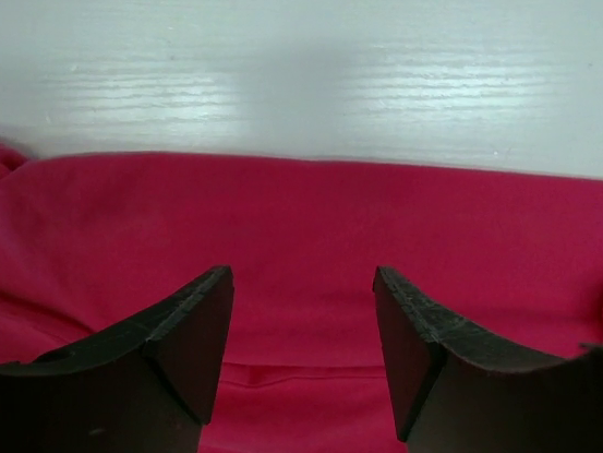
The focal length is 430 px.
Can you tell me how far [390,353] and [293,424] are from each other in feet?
0.56

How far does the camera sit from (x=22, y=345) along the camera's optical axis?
0.23m

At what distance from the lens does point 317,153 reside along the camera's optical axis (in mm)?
222

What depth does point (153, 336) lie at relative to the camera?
0.09m

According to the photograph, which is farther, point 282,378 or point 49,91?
point 282,378

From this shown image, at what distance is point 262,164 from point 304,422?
15.9 centimetres

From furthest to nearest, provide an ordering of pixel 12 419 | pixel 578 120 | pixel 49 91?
1. pixel 578 120
2. pixel 49 91
3. pixel 12 419

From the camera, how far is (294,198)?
0.22 m

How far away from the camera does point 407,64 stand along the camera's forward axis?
21.3 centimetres

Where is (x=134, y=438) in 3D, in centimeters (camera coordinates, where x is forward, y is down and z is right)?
(7.3, 3.6, -2.8)

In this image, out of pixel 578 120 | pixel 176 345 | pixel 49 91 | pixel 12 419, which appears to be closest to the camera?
pixel 12 419

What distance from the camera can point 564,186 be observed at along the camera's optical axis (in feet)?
0.77

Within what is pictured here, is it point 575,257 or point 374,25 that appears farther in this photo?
point 575,257

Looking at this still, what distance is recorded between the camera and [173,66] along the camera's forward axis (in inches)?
8.08

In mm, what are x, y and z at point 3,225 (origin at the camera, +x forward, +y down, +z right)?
(215, -1, -147)

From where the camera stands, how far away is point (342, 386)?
0.26m

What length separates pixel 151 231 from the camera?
8.67 inches

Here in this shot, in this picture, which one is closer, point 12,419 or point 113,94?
point 12,419

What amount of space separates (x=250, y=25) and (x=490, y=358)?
188mm

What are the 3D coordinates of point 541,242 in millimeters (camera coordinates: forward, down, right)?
(238, 9, 138)

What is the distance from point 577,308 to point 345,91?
194 millimetres

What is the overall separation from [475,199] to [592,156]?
0.08 metres

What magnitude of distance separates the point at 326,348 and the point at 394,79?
15.2 centimetres
